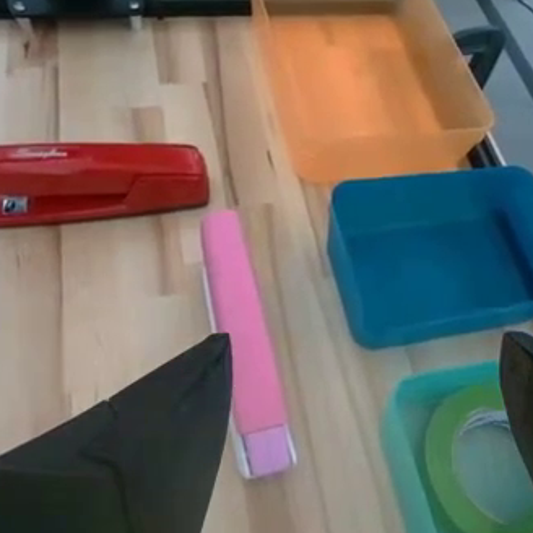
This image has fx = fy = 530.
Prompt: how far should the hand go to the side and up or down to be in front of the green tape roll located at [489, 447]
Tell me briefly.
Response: It needs 0.115 m right and 0.211 m down.

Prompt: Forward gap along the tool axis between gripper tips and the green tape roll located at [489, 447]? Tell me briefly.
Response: I'd say 0.225 m.

